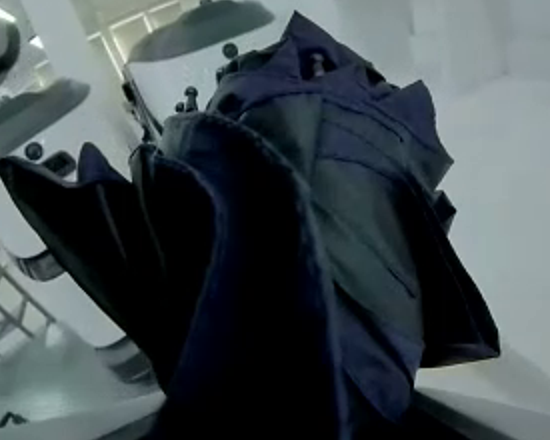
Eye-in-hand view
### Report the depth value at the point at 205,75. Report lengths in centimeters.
90.2

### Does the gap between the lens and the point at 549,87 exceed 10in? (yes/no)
yes

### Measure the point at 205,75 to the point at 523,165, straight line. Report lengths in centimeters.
89.2

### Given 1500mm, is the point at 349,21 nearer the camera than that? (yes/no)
yes

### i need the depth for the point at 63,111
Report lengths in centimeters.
79.5

